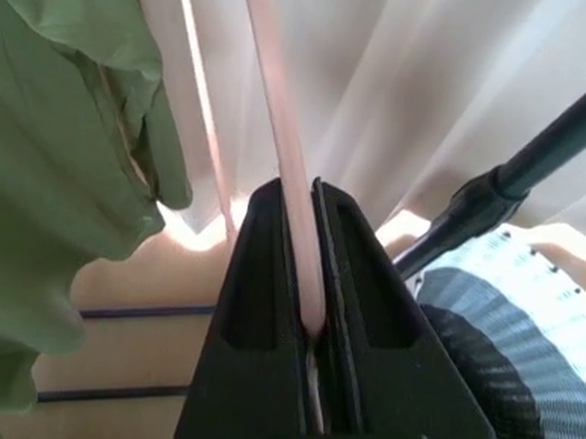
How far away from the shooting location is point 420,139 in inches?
31.45

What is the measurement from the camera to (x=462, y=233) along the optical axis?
33.2 cm

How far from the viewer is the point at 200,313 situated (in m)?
1.033

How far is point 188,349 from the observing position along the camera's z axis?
100.5 centimetres

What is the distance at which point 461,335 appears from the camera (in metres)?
1.006

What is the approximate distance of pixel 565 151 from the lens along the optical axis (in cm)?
23.4

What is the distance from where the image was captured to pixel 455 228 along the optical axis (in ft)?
1.097
